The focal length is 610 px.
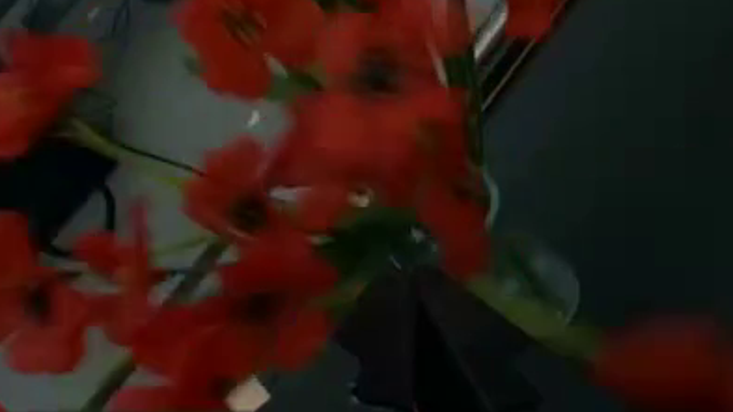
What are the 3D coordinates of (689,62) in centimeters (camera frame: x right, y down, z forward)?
(22.3, -10.0, 41.6)

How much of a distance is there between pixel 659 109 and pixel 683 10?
83 mm

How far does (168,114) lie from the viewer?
224.3 cm

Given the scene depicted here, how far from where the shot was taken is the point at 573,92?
0.451 metres

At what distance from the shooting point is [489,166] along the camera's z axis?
0.462 meters

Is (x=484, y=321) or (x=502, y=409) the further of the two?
(x=484, y=321)

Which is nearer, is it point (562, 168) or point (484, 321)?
point (484, 321)

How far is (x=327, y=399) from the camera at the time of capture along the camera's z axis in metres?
0.061

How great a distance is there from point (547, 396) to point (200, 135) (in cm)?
214.2

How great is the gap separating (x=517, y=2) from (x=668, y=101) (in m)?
0.252

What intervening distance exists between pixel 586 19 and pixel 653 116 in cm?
10.7

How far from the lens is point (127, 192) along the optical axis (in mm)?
2187

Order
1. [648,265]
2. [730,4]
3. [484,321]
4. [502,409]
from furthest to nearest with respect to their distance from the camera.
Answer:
[730,4], [648,265], [484,321], [502,409]

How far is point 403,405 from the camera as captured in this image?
0.202ft

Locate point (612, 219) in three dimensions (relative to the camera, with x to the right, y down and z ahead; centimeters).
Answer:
(16.2, 0.8, 39.9)

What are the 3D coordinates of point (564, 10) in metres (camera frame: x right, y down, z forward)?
(0.160, -0.159, 0.485)

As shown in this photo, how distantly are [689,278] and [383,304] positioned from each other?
0.335 m

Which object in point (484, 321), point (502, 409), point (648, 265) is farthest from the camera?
point (648, 265)

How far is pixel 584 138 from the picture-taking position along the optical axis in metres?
0.431

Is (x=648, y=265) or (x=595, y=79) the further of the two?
(x=595, y=79)

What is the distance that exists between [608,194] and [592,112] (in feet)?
0.221

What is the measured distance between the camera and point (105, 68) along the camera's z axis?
2.622m

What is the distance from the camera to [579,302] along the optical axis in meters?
0.388
